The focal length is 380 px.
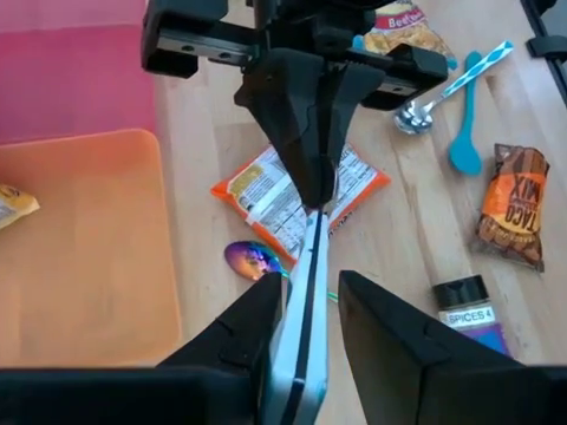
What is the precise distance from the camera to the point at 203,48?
7.73 inches

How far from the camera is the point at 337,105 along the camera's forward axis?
0.214 metres

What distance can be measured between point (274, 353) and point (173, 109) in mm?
377

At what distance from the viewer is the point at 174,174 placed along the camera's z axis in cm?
37.9

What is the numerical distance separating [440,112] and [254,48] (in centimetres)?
30.7

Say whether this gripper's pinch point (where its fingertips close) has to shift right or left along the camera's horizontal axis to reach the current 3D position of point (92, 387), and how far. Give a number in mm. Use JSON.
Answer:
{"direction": "left", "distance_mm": 24}

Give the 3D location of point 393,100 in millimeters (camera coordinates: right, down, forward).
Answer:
(79, -81, 279)

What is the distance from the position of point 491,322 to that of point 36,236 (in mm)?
410

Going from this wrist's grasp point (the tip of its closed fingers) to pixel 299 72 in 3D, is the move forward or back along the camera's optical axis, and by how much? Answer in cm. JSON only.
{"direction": "forward", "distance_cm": 8.7}

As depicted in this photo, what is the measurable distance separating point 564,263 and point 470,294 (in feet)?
0.491

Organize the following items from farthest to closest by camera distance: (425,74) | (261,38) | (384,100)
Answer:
1. (384,100)
2. (425,74)
3. (261,38)

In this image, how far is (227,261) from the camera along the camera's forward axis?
14.06 inches

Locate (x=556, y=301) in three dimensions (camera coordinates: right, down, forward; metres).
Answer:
(0.275, 0.090, 0.389)

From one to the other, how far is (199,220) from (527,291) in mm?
335

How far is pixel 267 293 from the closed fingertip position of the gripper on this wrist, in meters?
0.024

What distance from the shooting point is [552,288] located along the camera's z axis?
15.46 inches

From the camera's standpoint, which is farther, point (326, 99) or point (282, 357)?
point (326, 99)

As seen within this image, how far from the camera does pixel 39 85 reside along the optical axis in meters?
0.389

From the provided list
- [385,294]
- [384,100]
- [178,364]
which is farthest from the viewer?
[384,100]

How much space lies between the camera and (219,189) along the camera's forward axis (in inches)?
13.99

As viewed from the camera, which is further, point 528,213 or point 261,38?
point 528,213

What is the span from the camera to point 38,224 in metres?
0.345

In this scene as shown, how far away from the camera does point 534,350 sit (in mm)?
370

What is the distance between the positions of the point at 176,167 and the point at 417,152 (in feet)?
0.845

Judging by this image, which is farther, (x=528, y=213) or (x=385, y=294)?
(x=528, y=213)

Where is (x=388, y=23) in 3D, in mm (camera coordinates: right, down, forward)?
(111, -202, 411)

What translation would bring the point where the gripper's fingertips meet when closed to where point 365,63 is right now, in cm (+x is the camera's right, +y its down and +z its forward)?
(4.3, -11.0, 12.2)
